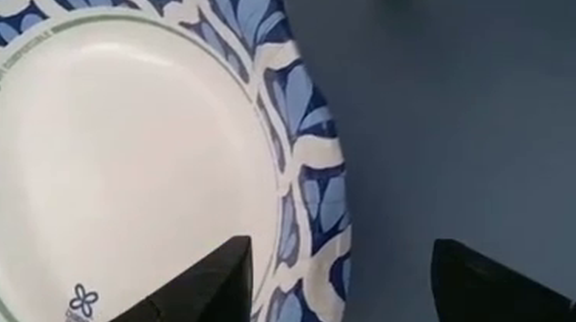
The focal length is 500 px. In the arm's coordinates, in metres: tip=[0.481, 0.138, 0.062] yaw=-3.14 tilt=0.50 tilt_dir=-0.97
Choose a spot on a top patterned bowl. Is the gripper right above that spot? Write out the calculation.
Top patterned bowl: at (77, 127)
Where the gripper would land: (350, 254)
Error right in the picture ≈ -0.102 m
Error up in the picture ≈ 0.037 m
Picture right, in the arm's axes = (cos(yaw), sin(yaw)) = (cos(-3.14), sin(-3.14)) = (-1.000, -0.002)
Picture up, in the arm's axes = (-sin(yaw), cos(yaw)) = (0.002, -1.000)
Move = error right × picture right + error up × picture up = -0.102 × (-1.000, -0.002) + 0.037 × (0.002, -1.000) = (0.102, -0.037) m
New position = tip + move = (0.481, 0.138) + (0.102, -0.037) = (0.583, 0.101) m
Distance to move = √(0.102² + (-0.037)²) = 0.109 m
Lined up (within 0.02 m)? 0.109 ≥ 0.02, so no
